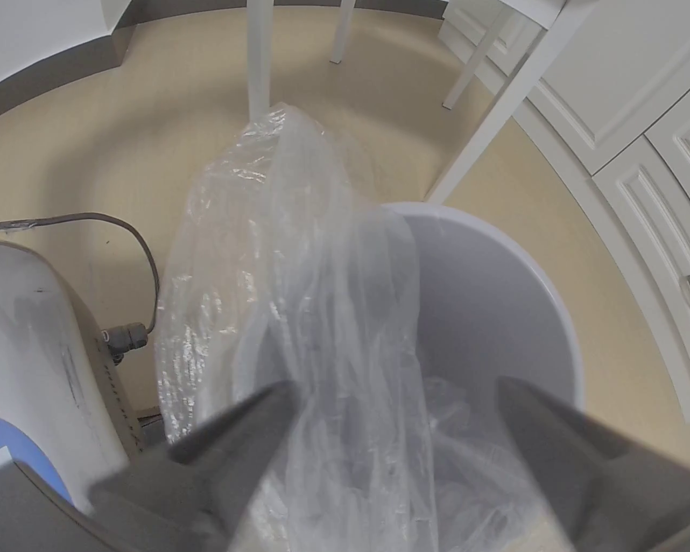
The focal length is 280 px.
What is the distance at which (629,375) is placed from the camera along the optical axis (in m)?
0.419

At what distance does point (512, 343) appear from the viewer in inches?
8.19

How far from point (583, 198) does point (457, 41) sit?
706 mm

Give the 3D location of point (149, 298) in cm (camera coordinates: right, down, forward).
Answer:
(-26.9, 3.6, 35.1)

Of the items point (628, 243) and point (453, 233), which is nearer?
point (453, 233)

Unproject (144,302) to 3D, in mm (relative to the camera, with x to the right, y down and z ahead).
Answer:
(-275, 42, 347)

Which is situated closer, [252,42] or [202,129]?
[252,42]

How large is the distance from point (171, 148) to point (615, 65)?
3.158ft

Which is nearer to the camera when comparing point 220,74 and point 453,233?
point 453,233

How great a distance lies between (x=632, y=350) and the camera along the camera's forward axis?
17.42 inches

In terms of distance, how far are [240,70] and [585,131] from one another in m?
0.877

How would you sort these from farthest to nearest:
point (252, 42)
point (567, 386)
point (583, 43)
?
point (583, 43)
point (252, 42)
point (567, 386)

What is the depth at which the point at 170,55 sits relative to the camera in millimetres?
533

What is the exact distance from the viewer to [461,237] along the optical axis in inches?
7.54

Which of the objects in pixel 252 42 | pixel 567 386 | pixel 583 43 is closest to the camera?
pixel 567 386

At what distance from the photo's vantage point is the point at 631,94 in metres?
0.329

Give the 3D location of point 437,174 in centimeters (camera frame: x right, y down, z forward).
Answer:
(18.6, -20.4, 51.8)

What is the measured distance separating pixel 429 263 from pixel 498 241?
60 millimetres

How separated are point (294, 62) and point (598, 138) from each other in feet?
2.631

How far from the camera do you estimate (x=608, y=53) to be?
327mm

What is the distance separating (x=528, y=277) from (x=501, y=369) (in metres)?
0.089

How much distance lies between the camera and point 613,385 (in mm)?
404

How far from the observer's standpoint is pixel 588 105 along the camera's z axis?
0.439 metres
